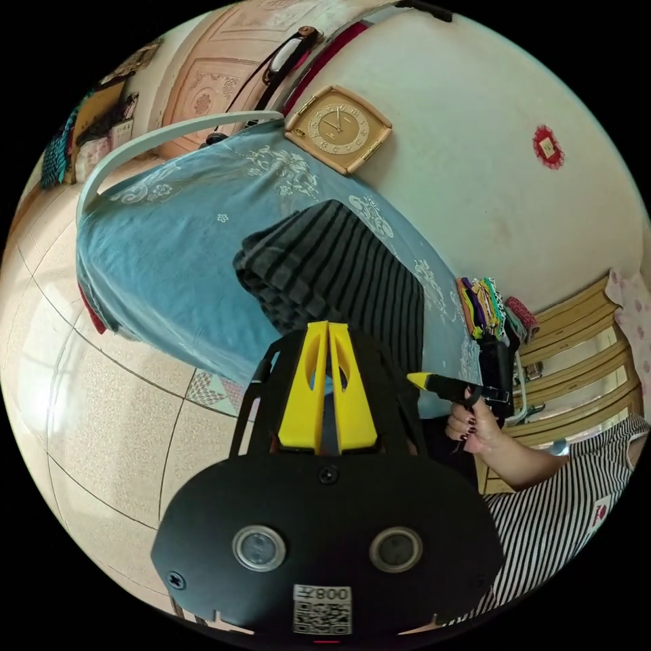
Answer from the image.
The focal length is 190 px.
depth from camera for the spot at (463,298)
[centimeters] Return JSON.
=> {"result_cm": 151.0}
depth from camera for the spot at (353,234)
[centimeters] Return JSON.
=> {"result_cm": 54.6}
depth from camera for the spot at (420,199)
[centimeters] Return JSON.
=> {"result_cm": 121.8}
depth from camera for the spot at (186,268)
[centimeters] Return JSON.
=> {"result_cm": 34.6}
depth from camera for the spot at (397,327)
[centimeters] Return JSON.
=> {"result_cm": 55.6}
